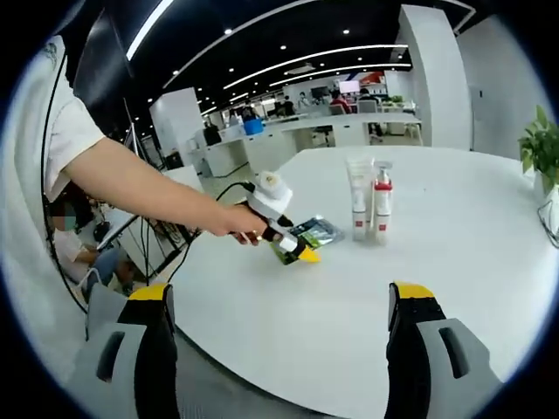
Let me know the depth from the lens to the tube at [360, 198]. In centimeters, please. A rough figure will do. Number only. 34
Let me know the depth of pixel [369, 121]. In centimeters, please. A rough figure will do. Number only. 197
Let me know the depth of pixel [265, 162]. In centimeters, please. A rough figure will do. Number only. 307
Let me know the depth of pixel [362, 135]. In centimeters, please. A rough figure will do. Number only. 207
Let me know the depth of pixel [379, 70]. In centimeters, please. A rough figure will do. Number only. 422
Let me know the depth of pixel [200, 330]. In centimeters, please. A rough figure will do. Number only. 27
